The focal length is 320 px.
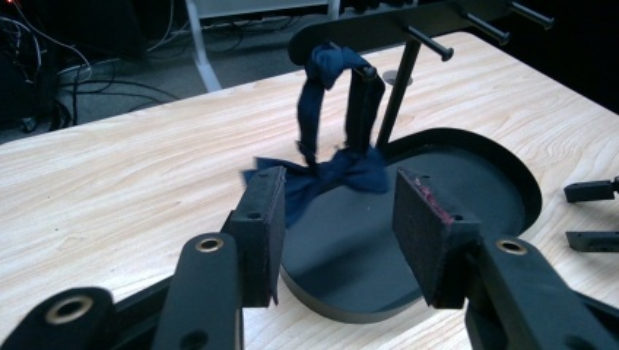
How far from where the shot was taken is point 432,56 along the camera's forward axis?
0.571 meters

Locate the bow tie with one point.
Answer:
[343,171]

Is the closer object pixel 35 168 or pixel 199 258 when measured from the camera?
pixel 199 258

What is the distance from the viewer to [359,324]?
10.42 inches

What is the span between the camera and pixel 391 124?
12.20 inches

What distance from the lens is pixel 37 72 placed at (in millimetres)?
1329

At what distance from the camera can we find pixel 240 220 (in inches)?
2.87

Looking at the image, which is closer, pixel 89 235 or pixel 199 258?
pixel 199 258

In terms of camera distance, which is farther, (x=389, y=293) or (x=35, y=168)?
(x=35, y=168)

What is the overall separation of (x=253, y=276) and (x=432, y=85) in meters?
0.509

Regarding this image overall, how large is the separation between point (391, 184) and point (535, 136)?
0.242 m

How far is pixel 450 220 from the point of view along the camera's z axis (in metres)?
0.072

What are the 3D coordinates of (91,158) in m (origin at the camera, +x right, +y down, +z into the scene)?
(-0.255, -0.020, 0.367)

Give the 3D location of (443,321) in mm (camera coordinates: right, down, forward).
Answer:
(114, 126, 270)

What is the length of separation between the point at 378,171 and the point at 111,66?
1.771m

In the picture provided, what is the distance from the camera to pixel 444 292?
0.252ft

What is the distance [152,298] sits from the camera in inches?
2.45
